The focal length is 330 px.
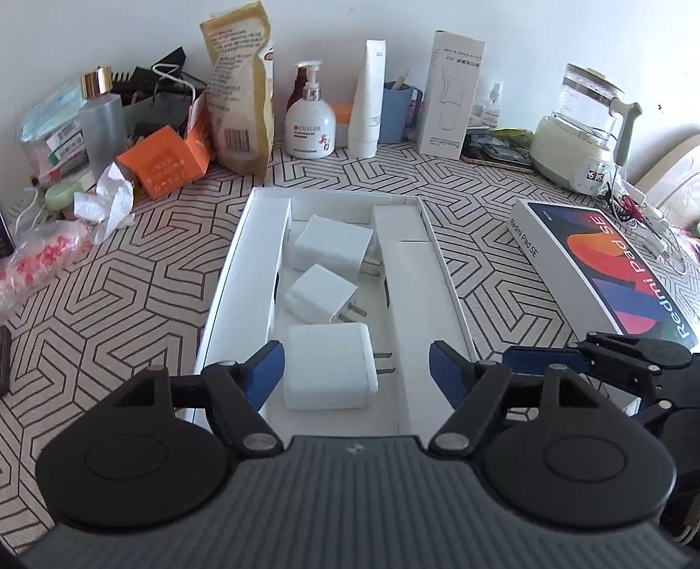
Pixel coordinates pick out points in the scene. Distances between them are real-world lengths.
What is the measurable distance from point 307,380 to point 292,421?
0.112ft

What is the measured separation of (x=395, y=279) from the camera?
256 millimetres

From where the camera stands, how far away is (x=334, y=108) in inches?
18.70

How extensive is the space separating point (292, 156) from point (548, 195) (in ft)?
1.454

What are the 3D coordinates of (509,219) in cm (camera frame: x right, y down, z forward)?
(21.2, -7.2, 40.9)

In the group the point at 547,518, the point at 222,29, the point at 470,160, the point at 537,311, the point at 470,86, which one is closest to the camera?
the point at 547,518

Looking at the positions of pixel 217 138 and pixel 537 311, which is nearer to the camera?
pixel 537 311

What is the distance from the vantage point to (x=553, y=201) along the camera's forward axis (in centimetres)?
47.8

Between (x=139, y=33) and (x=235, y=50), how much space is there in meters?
0.246

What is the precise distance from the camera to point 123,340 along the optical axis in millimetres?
215

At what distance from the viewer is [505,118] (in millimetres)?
609

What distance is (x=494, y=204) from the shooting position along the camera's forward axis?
0.433 m

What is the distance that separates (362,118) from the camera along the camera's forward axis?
17.54 inches

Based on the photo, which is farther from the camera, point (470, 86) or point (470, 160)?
point (470, 160)

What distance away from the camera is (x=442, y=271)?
0.861 feet

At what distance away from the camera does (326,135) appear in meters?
0.450

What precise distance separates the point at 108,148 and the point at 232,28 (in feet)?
0.699

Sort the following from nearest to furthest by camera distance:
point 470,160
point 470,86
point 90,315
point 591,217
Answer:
1. point 90,315
2. point 591,217
3. point 470,86
4. point 470,160

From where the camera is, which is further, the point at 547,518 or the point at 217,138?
the point at 217,138

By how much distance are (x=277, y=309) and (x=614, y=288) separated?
1.095ft

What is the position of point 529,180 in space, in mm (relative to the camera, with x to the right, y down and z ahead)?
(324, -169, 527)

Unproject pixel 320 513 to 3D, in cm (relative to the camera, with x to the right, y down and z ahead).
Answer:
(-0.6, 3.9, 4.2)

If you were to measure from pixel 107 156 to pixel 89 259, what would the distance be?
124 millimetres
